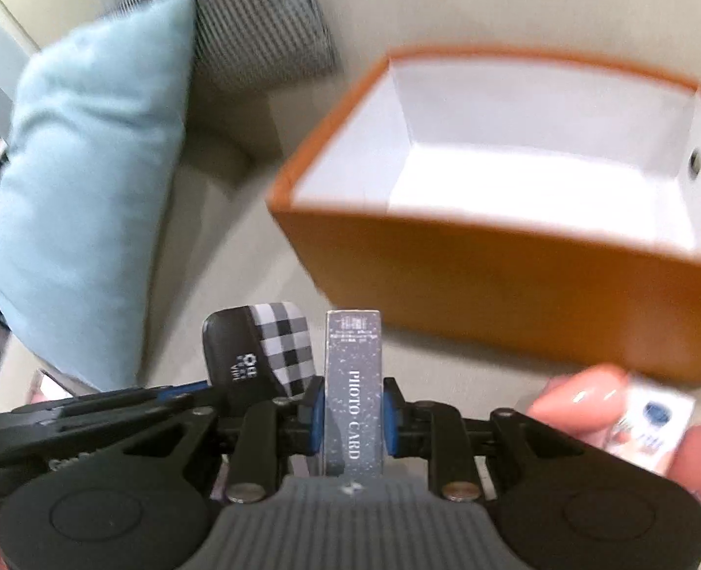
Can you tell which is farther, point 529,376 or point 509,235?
point 529,376

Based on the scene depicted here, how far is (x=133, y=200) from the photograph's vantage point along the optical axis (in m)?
0.367

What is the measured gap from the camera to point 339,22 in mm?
340

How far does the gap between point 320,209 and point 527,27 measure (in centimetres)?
27.3

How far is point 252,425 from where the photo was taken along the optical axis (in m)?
0.082

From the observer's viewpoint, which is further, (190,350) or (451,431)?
(190,350)

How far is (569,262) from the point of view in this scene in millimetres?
166

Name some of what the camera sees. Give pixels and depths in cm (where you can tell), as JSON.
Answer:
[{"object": "light blue cushion", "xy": [86, 184], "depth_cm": 32.8}, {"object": "grey box marked PHOTO CARD", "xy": [354, 386], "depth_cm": 12.1}, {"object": "checkered cushion", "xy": [262, 22], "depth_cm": 31.8}, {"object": "small white pack", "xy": [655, 419]}]

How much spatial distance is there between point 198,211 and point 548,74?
0.510 m

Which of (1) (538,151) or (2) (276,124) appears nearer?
(1) (538,151)

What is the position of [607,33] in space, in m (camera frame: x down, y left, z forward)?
(-0.236, -0.235, 0.214)

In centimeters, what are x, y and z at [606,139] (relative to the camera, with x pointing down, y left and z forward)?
(-14.5, -24.9, 27.5)

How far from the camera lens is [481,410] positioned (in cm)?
25.7

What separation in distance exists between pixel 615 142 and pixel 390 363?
1.014ft

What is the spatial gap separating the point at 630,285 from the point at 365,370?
15.1 centimetres

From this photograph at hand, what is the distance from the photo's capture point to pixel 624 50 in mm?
214

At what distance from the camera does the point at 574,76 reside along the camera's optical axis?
25.2cm

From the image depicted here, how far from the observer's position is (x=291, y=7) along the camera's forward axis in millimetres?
311
